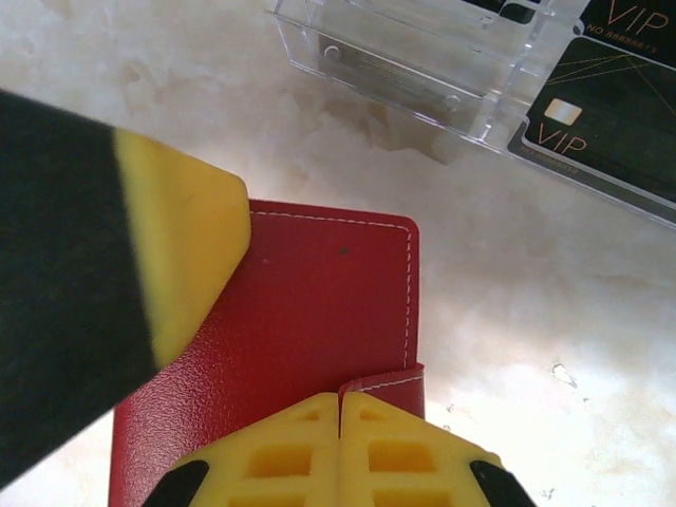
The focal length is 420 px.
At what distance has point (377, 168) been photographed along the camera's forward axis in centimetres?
19.3

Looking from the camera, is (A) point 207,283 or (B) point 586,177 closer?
(A) point 207,283

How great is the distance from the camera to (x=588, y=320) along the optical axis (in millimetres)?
176

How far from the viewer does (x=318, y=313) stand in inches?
3.85

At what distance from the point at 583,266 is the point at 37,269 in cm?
19.1

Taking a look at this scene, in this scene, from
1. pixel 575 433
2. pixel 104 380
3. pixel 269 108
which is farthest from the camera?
pixel 269 108

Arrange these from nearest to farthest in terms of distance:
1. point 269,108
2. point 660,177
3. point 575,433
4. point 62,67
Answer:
1. point 660,177
2. point 575,433
3. point 269,108
4. point 62,67

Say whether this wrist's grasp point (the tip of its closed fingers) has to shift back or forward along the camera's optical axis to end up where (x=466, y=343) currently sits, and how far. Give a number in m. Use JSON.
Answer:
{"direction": "forward", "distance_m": 0.092}

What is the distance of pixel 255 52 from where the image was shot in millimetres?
205

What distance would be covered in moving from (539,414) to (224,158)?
0.188 meters

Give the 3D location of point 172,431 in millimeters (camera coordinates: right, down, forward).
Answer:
(-37, 39, 93)

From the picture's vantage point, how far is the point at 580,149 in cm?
16.3

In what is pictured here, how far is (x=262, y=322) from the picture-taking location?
0.096m

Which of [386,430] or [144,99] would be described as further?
[144,99]

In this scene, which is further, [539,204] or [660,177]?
[539,204]

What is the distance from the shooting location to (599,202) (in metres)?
0.176

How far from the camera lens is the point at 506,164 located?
7.21 inches

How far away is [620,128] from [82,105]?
253 mm

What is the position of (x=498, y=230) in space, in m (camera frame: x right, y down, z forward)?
(0.071, -0.012, 0.183)

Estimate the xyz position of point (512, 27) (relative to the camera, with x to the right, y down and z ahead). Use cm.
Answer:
(6.9, -9.1, 16.3)

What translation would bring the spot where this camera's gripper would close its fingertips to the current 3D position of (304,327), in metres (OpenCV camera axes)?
(-0.008, -0.019, 0.004)

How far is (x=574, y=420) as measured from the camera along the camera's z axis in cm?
17.7

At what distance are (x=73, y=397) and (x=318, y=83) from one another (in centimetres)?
17.9

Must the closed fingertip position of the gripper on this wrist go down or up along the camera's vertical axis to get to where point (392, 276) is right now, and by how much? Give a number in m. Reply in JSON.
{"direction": "up", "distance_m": 0.031}

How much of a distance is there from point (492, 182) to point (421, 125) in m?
0.041

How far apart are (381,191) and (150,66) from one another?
0.139 m

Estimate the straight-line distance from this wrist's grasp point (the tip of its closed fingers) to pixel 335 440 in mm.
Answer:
24
